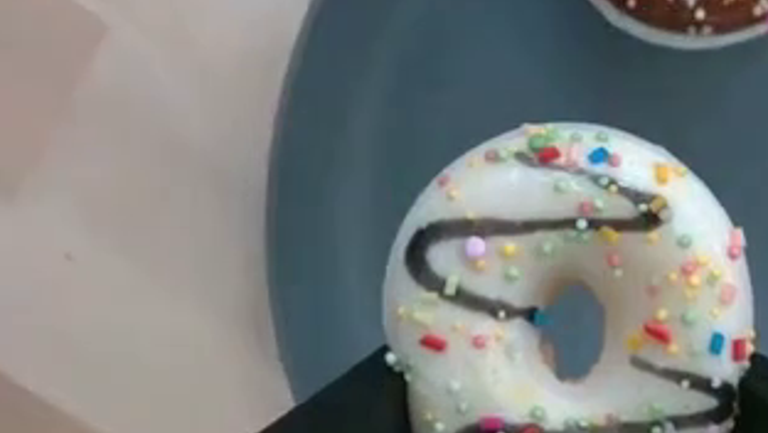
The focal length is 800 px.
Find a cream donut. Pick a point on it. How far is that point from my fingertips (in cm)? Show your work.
Where the fingertips would meet: at (577, 388), depth ≈ 10.9 cm
Cream donut: at (567, 205), depth ≈ 9.1 cm
Ahead = object depth - fingertip depth = 9.1 - 10.9 = -1.8 cm
Right of the fingertips ≈ -0.3 cm
Down from the fingertips ≈ -2.4 cm
Distance = sqrt(ahead^2 + right^2 + down^2) = sqrt((-1.8)^2 + (-0.3)^2 + (-2.4)^2) = 3.0 cm
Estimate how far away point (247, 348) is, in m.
0.161
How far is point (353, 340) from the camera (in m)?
0.146
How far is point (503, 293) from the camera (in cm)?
9.3
